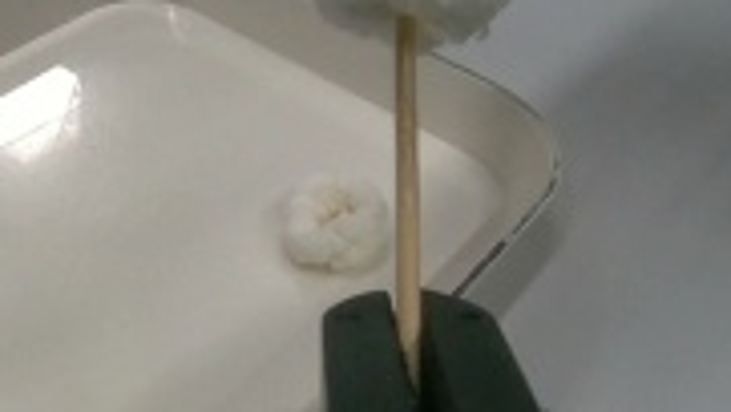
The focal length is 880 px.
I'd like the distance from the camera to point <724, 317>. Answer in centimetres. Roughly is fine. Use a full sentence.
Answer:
The camera is separated from point <724, 317> by 20 centimetres.
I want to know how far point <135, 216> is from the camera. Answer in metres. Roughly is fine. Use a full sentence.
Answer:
From where the picture was taken, point <135, 216> is about 0.20 metres away.
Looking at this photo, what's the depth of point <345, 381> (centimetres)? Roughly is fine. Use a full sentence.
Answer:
From where the picture was taken, point <345, 381> is about 9 centimetres away.
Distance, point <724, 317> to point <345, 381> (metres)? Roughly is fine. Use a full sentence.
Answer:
Between point <724, 317> and point <345, 381>, the distance is 0.14 metres.
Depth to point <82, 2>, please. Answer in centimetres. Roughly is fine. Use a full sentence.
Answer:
The distance between the lens and point <82, 2> is 25 centimetres.
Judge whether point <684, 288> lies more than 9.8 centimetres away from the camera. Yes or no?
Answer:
Yes.
